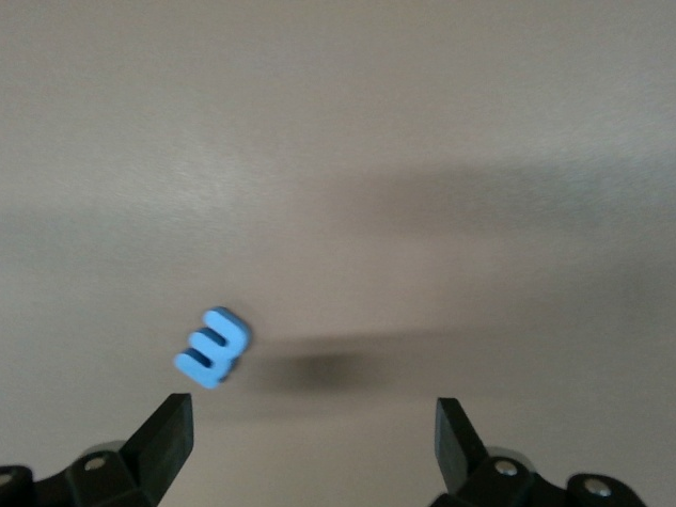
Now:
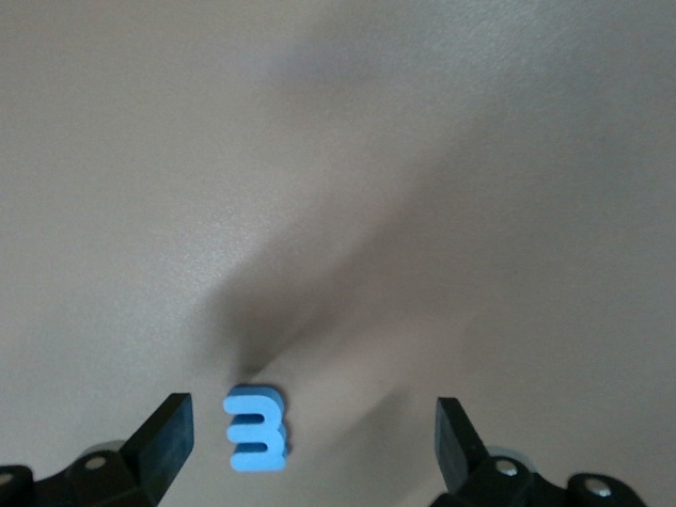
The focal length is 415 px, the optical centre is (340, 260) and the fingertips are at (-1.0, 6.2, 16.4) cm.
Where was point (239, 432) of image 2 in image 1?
[200, 341]
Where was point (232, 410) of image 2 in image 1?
[208, 322]
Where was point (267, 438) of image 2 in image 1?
[218, 359]
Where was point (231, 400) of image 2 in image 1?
[212, 314]
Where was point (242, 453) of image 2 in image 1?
[190, 357]
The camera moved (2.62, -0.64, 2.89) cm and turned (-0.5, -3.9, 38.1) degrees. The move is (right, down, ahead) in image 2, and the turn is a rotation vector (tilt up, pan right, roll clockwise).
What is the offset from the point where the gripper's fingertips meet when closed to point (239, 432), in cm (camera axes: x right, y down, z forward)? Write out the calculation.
In image 1: (200, 341)
Lens distortion: small
Without the rotation = (200, 341) rotated by (0.5, 3.9, -38.1) degrees = (306, 395)
Shift in x = 306 - 239 = 67 px
Pixels from centre = 306 - 340 = -34 px
Depth = (focal length · move right - pixels from centre · move ahead) / shift = (415 · 2.62 - (-34) · 2.89) / 67 = (1087.3 - (-98.26)) / 67 = 1185.56 / 67 = 17.7 cm
Right of the camera = (x - centre x) · depth / focal length = (239 - 340) · 17.7 / 415 = -4.3 cm
Down from the camera = (y - centre y) · depth / focal length = (432 - 260) · 17.7 / 415 = 7.3 cm
From the fingertips = (right, down, depth) - fingertips = (-4.3, 7.3, 17.7) - (-1.0, 6.2, 16.4) = (-3.3, 1.1, 1.3) cm
Would closing now pinch that exact spot? maybe
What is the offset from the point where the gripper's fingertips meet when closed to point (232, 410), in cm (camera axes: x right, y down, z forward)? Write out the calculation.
In image 1: (208, 322)
Lens distortion: small
Without the rotation = (208, 322) rotated by (0.5, 3.9, -38.1) degrees = (300, 376)
Shift in x = 300 - 232 = 68 px
Pixels from centre = 300 - 340 = -40 px
Depth = (focal length · move right - pixels from centre · move ahead) / shift = (415 · 2.62 - (-40) · 2.89) / 68 = (1087.3 - (-115.6)) / 68 = 1202.9 / 68 = 17.7 cm
Right of the camera = (x - centre x) · depth / focal length = (232 - 340) · 17.7 / 415 = -4.6 cm
Down from the camera = (y - centre y) · depth / focal length = (410 - 260) · 17.7 / 415 = 6.4 cm
From the fingertips = (right, down, depth) - fingertips = (-4.6, 6.4, 17.7) - (-1.0, 6.2, 16.4) = (-3.6, 0.2, 1.3) cm
Would closing now pinch that exact spot? maybe
